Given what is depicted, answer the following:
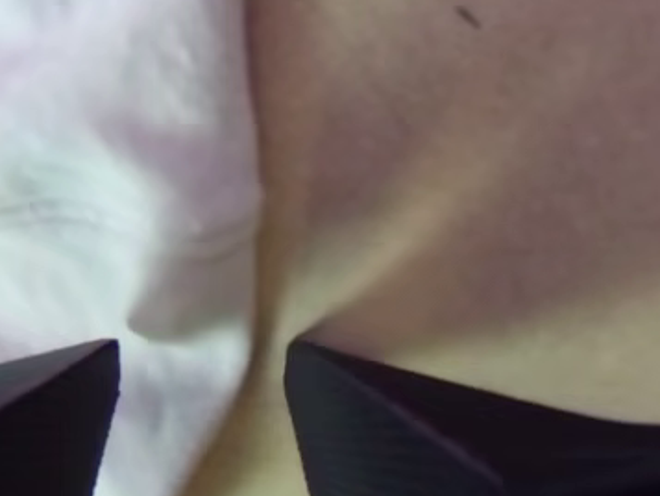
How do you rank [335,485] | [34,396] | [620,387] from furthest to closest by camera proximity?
1. [620,387]
2. [335,485]
3. [34,396]

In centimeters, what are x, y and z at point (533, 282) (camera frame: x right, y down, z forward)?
(3.4, 0.6, 10.3)

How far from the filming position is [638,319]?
104 mm

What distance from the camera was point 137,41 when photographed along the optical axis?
8.8cm

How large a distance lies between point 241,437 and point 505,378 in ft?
0.18

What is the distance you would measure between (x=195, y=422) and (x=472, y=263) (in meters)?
0.07

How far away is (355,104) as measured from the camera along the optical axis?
0.301 ft

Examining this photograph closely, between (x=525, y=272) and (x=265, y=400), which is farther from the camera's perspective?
(x=265, y=400)

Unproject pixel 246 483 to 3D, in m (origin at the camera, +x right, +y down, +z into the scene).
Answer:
(-0.017, 0.054, 0.138)

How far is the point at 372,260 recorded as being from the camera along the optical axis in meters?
0.10

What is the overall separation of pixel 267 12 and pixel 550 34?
41 millimetres

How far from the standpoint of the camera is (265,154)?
0.320 ft

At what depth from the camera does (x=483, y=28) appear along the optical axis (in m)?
0.08

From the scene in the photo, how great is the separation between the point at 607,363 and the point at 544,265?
0.087ft

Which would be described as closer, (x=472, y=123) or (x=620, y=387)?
(x=472, y=123)

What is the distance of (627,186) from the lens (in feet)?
0.30

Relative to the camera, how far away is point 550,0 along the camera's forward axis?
8.1 cm

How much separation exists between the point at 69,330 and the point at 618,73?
0.11 m

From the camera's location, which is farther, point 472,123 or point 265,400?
point 265,400

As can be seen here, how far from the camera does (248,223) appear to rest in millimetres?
102

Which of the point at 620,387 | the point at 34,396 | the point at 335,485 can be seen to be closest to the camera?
the point at 34,396

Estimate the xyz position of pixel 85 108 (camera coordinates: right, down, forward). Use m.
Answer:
(-0.039, -0.022, 0.095)

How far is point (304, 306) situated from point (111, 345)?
1.37 inches
